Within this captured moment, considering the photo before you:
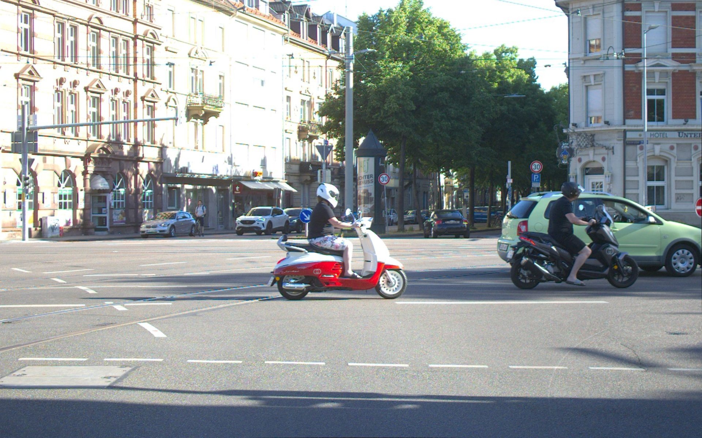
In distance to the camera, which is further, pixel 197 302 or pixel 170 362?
pixel 197 302

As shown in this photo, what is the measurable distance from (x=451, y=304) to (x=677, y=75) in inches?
1717

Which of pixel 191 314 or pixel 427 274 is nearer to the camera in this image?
pixel 191 314

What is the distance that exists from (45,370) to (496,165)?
2769 inches

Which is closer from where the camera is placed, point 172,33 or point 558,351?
point 558,351

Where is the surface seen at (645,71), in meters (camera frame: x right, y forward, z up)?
(13.62, 57.48, 6.52)

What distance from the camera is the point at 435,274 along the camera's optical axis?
22.8 metres

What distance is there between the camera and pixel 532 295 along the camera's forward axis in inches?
731

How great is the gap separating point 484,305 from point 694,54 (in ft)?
144

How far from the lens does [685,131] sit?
57.3m

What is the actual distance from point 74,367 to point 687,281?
1351 cm

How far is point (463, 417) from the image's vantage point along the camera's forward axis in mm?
8599

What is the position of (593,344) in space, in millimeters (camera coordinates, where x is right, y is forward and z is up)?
(2484, 12711, -1308)

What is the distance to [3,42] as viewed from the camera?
58.8 meters

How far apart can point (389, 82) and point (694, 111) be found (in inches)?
671

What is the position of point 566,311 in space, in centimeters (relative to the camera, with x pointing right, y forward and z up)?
(280, 1613, -124)

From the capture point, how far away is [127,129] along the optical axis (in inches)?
2820

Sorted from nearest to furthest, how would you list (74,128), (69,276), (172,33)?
(69,276)
(74,128)
(172,33)

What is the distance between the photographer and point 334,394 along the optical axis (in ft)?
30.6

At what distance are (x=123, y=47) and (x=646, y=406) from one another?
64.6 m

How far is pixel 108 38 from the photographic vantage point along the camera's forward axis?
2733 inches

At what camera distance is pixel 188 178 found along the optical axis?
78578 mm

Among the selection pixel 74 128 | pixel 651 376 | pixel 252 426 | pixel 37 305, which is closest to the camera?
pixel 252 426
